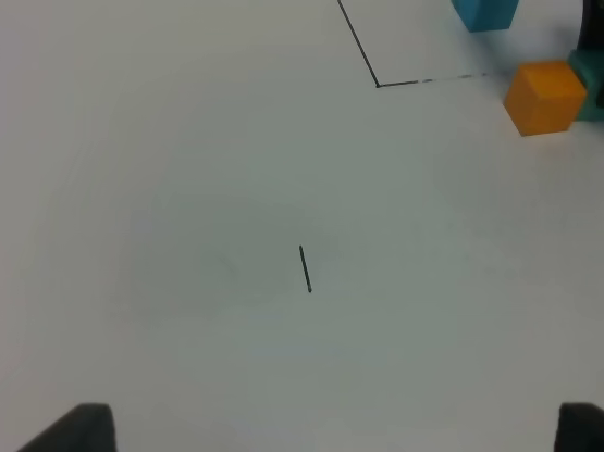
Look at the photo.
(1) If a level laser beam moves upward across the image from its bottom, which of the blue block at 481,15 or the orange block at 546,97 does it cross first?
[A] the blue block [B] the orange block
Solution: [B] the orange block
(2) If the image is turned a quarter turn clockwise, does the green block at 590,65 end up higher or lower than the blue block at 481,15?
[A] lower [B] higher
Solution: [A] lower
(3) Which way, leftward or rightward in the camera's view, must the blue block at 481,15 be slid to knock into the green block at 590,65?
[A] leftward [B] rightward
Solution: [B] rightward
(4) Sweeping upward from the bottom border of the picture, would the orange block at 546,97 be reached after the blue block at 481,15?
[A] yes [B] no
Solution: [B] no
